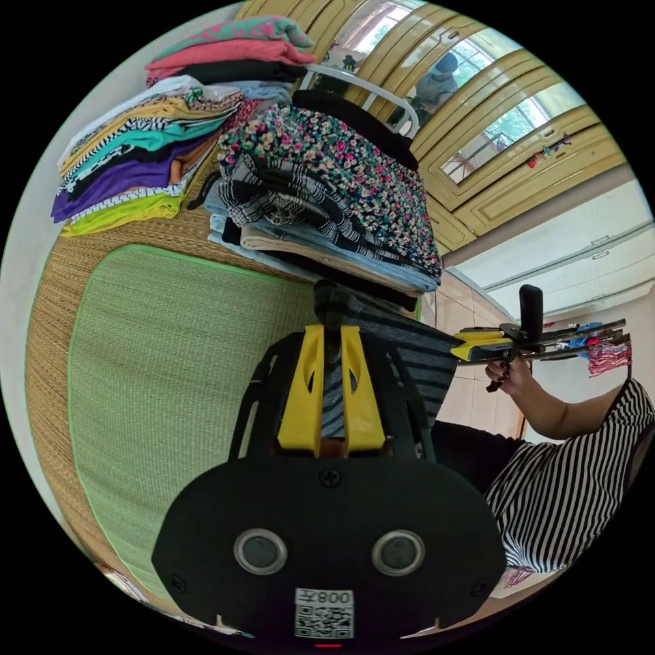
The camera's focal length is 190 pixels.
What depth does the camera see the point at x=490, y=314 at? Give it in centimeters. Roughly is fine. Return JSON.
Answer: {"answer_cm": 182}
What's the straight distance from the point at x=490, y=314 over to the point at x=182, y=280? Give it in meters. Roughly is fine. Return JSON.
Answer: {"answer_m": 2.67}
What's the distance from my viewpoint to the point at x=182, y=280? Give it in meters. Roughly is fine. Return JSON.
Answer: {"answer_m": 0.25}
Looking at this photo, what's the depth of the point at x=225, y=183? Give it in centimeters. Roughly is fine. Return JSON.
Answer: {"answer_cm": 13}
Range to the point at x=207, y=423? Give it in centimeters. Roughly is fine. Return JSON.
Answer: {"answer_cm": 23}
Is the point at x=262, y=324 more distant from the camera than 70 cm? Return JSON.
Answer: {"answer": false}
